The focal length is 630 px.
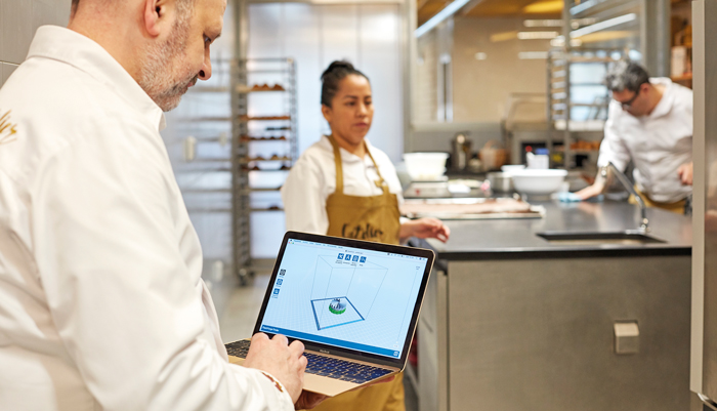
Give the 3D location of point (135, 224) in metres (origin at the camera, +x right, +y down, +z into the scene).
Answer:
(-0.24, 0.02, 0.69)

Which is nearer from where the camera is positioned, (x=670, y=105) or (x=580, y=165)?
(x=670, y=105)

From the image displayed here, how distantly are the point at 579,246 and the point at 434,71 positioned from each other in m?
5.58

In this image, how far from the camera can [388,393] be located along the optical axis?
2098mm

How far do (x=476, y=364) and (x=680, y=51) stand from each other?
4055mm

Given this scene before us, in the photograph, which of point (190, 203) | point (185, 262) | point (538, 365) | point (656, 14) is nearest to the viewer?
point (185, 262)

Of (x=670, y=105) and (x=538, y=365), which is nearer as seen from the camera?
(x=538, y=365)

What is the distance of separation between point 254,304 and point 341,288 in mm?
4048

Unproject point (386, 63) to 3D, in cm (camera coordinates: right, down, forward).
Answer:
(28, -144, 634)

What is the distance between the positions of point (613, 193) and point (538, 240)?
1.79 meters

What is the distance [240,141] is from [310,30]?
1.37m

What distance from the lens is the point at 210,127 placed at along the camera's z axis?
4.34 metres

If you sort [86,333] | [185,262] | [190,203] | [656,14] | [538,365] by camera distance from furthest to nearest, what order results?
1. [656,14]
2. [190,203]
3. [538,365]
4. [185,262]
5. [86,333]

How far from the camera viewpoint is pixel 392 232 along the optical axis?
2275mm

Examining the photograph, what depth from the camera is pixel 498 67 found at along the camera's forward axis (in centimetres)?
721

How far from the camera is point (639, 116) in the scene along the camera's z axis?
3791 millimetres

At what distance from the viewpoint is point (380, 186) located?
2.26 m

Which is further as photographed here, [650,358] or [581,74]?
[581,74]

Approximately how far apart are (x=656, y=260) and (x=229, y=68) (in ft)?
13.8

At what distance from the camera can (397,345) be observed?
1.08 metres

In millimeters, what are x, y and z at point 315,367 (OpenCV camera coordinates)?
(-72, 273, 1059)

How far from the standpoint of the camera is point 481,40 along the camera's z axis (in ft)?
23.9

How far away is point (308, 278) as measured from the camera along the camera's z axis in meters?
1.17
